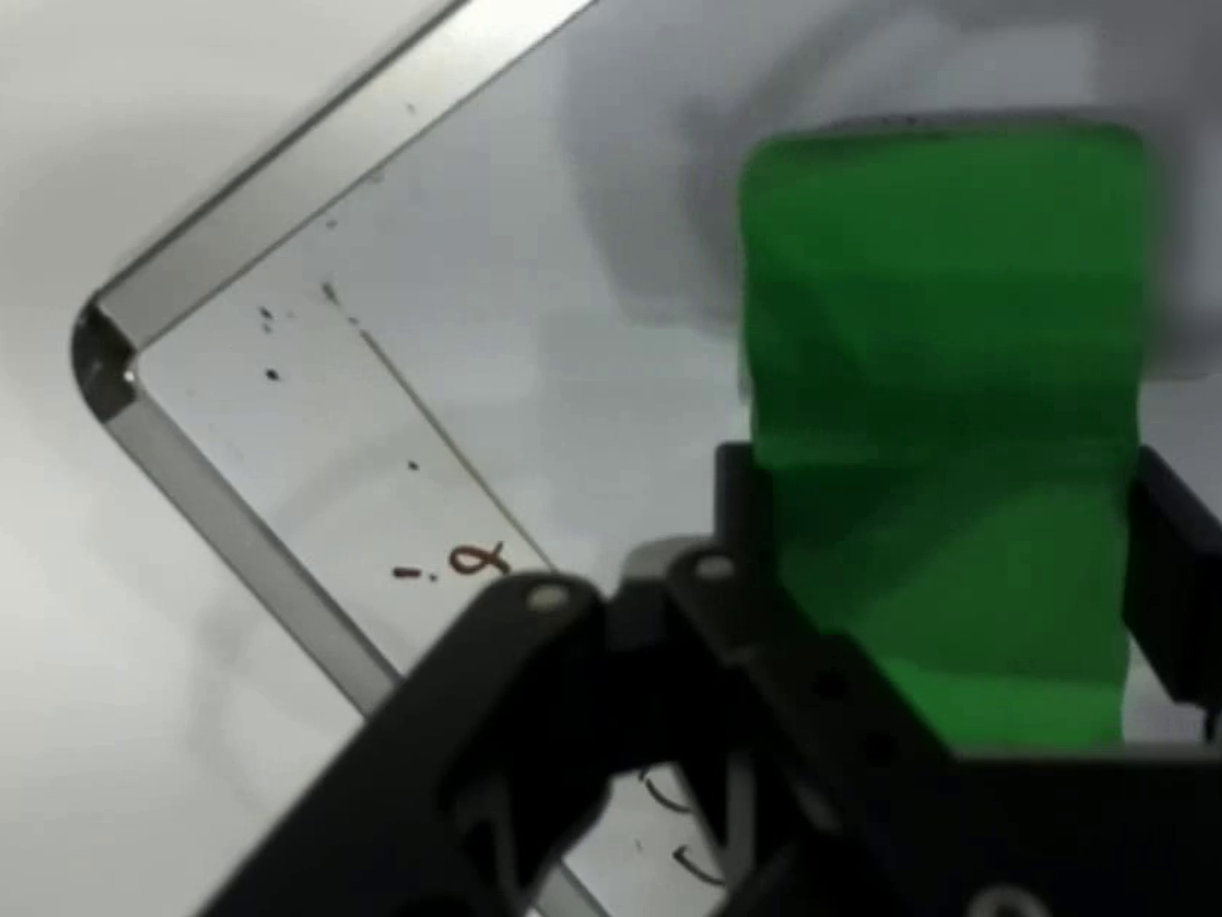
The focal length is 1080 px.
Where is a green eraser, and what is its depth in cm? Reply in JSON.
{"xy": [946, 301], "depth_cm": 14.0}
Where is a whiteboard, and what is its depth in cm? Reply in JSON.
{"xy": [638, 432], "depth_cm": 21.8}
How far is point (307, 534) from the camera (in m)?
0.239
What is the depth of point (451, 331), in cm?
21.7
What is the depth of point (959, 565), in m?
0.151
